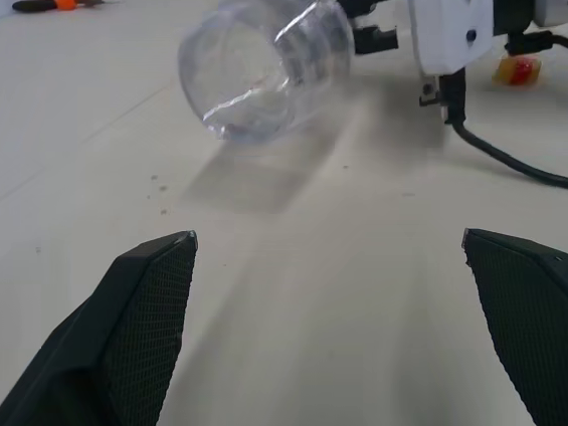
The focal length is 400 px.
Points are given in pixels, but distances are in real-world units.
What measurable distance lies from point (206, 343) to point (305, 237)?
0.225 feet

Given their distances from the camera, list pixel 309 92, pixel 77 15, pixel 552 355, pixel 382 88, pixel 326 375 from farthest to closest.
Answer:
1. pixel 77 15
2. pixel 382 88
3. pixel 309 92
4. pixel 326 375
5. pixel 552 355

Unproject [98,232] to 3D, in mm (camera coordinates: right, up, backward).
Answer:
(-100, -11, -216)

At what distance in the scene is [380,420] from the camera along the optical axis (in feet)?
0.43

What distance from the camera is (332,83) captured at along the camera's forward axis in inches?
8.97

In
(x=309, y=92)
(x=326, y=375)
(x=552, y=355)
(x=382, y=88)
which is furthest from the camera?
(x=382, y=88)

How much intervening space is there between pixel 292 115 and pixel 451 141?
0.10 m

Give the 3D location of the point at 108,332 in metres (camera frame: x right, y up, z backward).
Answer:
(-0.027, -0.018, -0.061)

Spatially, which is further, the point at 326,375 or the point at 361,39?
the point at 361,39

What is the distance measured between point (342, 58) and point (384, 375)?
17.0 centimetres

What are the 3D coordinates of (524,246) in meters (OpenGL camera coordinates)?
(0.049, -0.007, -0.079)

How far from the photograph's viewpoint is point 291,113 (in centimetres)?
21.3

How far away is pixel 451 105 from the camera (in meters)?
0.22

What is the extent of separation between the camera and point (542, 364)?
0.07 metres

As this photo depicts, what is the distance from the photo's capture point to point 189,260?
0.10 meters

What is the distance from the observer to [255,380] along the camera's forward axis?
0.483 ft

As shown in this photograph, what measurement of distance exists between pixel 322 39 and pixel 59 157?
7.59 inches

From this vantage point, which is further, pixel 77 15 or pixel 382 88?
pixel 77 15

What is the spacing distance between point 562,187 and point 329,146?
13.2 cm

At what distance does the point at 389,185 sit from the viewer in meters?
0.22

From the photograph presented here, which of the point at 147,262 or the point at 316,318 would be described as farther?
the point at 316,318

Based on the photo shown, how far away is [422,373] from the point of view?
0.14 meters
